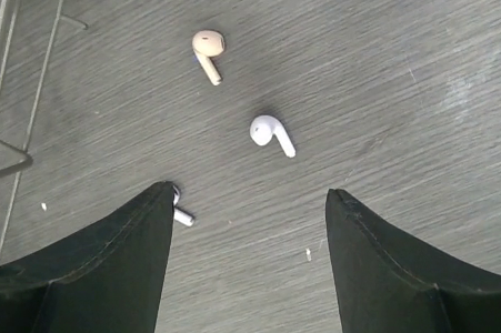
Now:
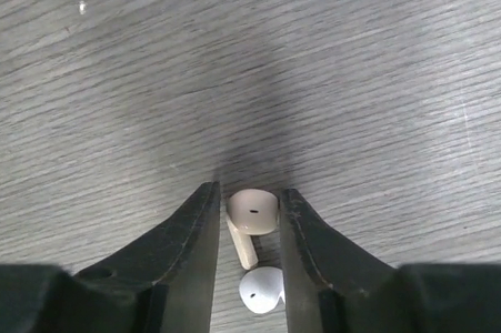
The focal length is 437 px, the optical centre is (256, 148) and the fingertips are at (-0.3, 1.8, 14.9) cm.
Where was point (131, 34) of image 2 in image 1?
out of view
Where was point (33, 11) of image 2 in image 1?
out of view
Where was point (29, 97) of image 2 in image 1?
[124, 33]
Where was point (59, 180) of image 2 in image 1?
[142, 81]
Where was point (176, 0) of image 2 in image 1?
out of view
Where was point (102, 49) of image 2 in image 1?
out of view
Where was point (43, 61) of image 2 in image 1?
[131, 11]
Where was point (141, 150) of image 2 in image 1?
[187, 56]
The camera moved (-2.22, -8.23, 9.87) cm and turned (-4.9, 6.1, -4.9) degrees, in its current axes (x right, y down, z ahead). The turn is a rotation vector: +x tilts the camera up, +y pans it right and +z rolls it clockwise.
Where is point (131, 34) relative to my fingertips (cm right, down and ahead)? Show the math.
In image 1: out of view, so can't triangulate
Depth ≈ 13.9 cm
Right of the camera = (x - centre x) · depth / focal length = (131 - 256) · 13.9 / 437 = -4.0 cm
Down from the camera = (y - centre y) · depth / focal length = (34 - 148) · 13.9 / 437 = -3.6 cm
From the fingertips = (right, down, depth) - fingertips = (-4.0, -3.6, 13.9) - (-0.3, 1.8, 14.9) = (-3.7, -5.4, -1.0) cm
Between the fingers? no
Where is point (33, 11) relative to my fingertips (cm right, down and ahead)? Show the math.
In image 1: out of view, so can't triangulate
Depth ≈ 14.0 cm
Right of the camera = (x - centre x) · depth / focal length = (33 - 256) · 14.0 / 437 = -7.1 cm
Down from the camera = (y - centre y) · depth / focal length = (11 - 148) · 14.0 / 437 = -4.4 cm
From the fingertips = (right, down, depth) - fingertips = (-7.1, -4.4, 14.0) - (-0.3, 1.8, 14.9) = (-6.8, -6.2, -0.9) cm
Between the fingers? no
